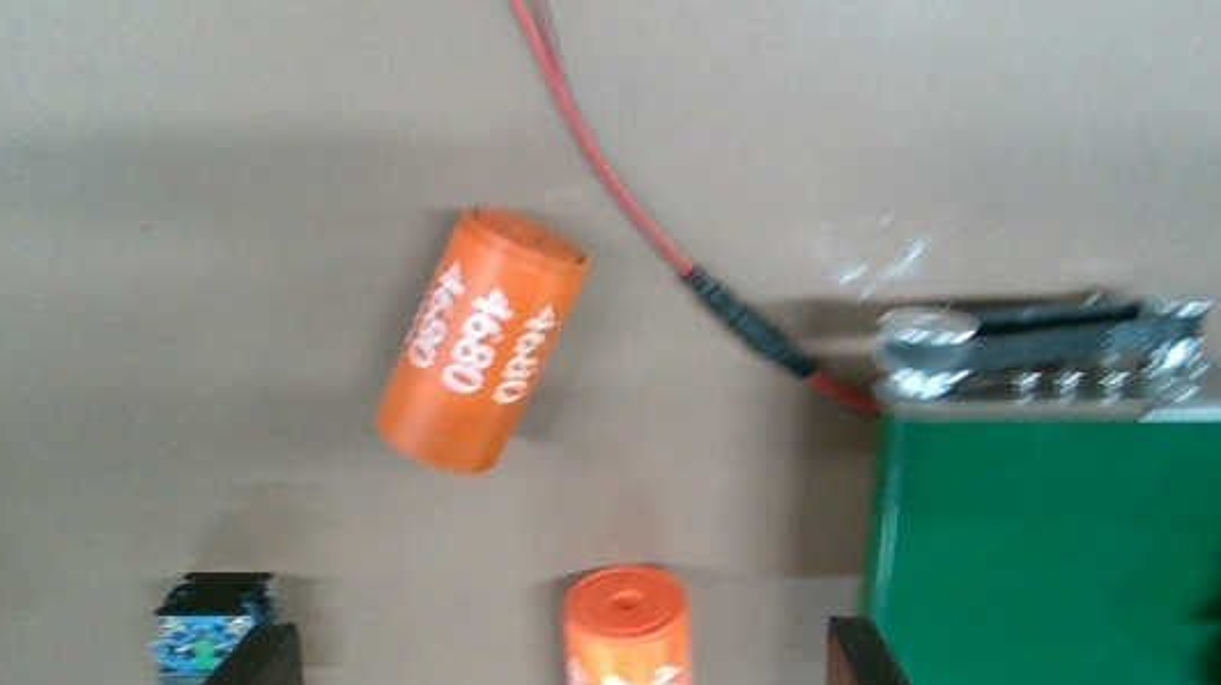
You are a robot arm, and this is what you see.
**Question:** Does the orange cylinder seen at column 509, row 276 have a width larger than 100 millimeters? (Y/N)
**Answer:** N

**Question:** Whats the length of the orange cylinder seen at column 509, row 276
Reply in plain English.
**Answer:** That's around 87 millimeters.

